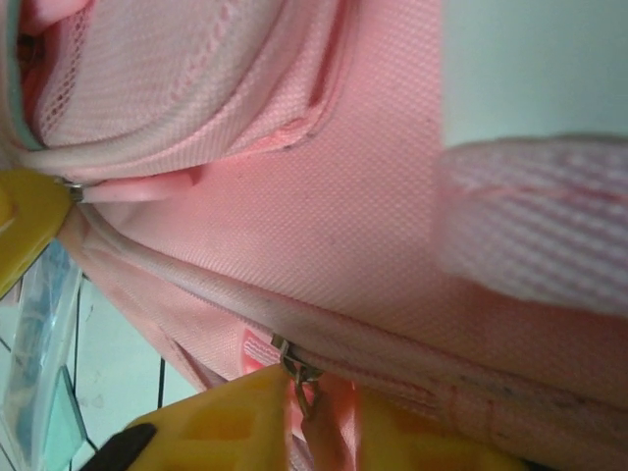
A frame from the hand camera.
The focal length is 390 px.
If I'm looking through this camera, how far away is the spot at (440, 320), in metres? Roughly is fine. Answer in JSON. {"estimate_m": 0.07}
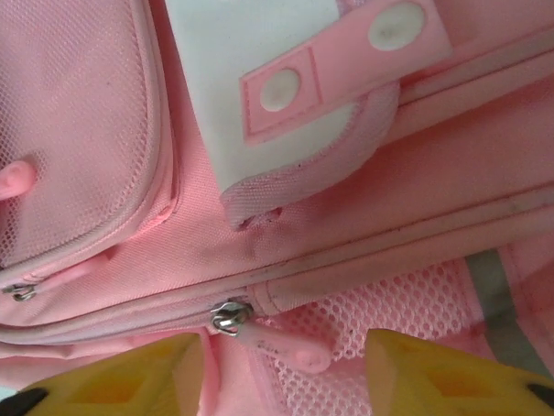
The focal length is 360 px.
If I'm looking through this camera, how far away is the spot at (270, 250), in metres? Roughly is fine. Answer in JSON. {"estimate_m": 0.11}
